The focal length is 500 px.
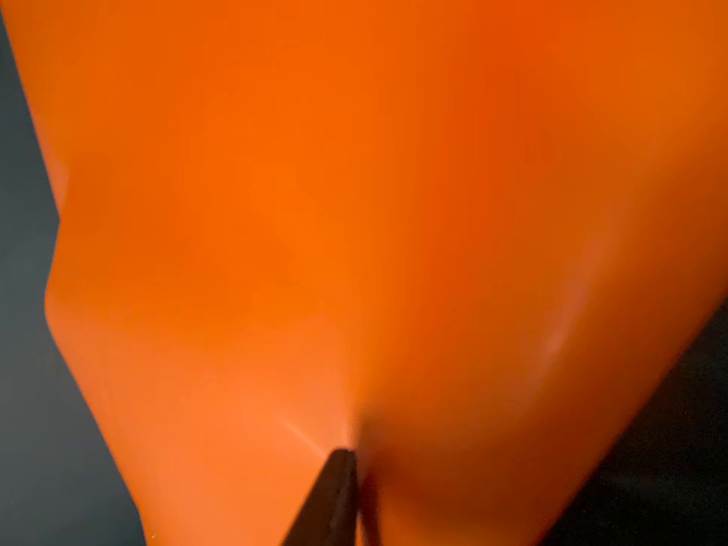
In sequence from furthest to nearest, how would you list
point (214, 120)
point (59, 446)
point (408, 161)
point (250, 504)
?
point (59, 446) → point (250, 504) → point (214, 120) → point (408, 161)

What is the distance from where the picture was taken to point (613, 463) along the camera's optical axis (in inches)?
3.23

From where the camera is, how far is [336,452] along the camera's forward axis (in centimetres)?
8.7

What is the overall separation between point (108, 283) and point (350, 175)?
0.087 metres

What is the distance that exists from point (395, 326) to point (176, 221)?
59 millimetres

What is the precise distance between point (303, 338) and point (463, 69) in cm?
5.6

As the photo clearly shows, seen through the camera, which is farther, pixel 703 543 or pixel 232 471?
pixel 232 471

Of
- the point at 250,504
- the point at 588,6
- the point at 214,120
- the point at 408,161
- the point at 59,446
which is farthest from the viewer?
the point at 59,446

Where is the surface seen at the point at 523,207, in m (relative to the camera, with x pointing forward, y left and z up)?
(0.062, -0.021, 0.008)

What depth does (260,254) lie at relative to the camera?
3.96 inches

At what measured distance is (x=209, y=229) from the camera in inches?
4.29

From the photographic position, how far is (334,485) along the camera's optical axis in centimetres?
8.5

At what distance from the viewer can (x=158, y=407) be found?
136 millimetres

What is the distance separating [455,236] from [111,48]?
94 millimetres

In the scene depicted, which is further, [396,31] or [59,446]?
[59,446]

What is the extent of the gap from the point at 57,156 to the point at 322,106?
9.9 cm

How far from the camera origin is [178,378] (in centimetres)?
12.7

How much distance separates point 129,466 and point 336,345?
0.300 ft

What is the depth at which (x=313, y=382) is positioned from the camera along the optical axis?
98mm

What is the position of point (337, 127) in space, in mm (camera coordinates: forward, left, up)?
(79, 4, 22)

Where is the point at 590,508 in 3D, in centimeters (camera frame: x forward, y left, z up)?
(8.7, -3.8, -3.6)

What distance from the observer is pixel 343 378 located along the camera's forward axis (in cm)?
9.3

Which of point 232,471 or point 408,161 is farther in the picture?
point 232,471
